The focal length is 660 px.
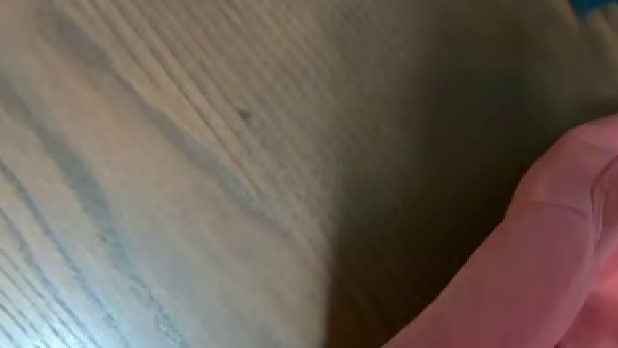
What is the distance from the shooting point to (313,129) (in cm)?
31.1

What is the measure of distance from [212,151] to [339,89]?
0.068m

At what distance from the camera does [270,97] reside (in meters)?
0.310

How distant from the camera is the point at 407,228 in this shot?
0.311m

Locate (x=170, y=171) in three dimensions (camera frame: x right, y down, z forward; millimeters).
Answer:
(-64, -1, 298)

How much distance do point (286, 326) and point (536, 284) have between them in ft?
0.385

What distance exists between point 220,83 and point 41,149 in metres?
0.087

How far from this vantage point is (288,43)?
1.036ft

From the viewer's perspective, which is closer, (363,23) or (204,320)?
(204,320)

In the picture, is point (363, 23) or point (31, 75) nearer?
point (31, 75)

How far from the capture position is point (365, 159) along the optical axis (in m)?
0.313

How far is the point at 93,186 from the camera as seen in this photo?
292 mm

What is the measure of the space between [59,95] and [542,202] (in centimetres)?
23.0

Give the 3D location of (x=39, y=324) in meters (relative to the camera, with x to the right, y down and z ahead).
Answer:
(-0.119, 0.066, 0.280)

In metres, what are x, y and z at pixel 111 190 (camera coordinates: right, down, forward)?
(-0.090, 0.007, 0.293)

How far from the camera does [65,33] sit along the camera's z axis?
300mm

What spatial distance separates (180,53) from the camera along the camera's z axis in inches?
12.09

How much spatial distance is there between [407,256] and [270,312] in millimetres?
69

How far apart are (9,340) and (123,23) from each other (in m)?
0.153

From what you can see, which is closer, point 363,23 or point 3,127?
point 3,127

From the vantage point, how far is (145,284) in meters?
0.289
